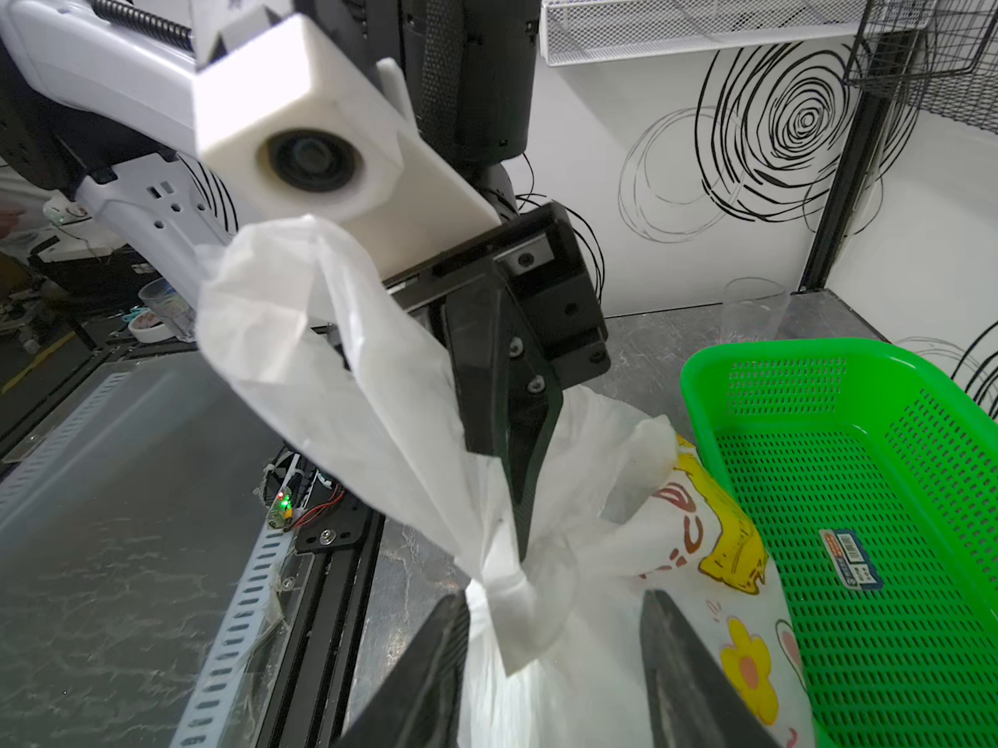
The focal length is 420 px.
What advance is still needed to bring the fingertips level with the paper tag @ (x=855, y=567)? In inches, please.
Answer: 8.3 in
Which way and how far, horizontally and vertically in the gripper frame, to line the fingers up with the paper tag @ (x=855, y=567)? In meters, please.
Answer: right 0.276 m; down 0.235 m
